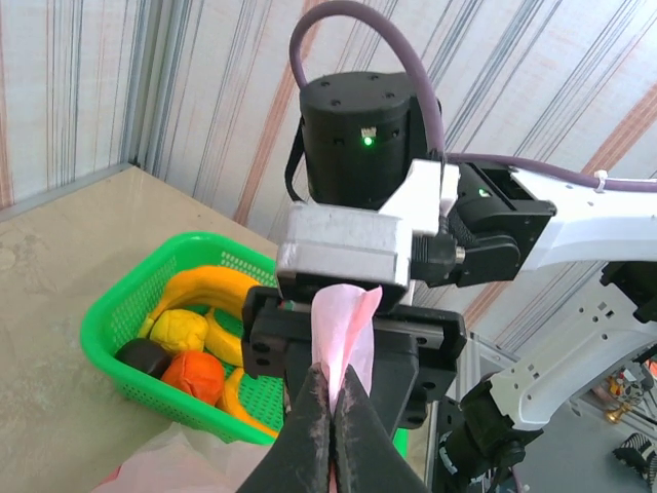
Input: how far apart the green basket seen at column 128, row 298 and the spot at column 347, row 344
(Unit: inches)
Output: Roughly 17.3 in.
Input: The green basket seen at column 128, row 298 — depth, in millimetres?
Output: It's about 468 mm away.
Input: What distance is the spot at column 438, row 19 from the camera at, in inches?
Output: The spot at column 438, row 19 sits about 23.9 in away.
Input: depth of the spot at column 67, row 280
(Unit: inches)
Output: It's roughly 21.6 in from the lens.
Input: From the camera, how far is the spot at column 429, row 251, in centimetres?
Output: Around 13.1 cm.
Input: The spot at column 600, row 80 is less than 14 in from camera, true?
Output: no
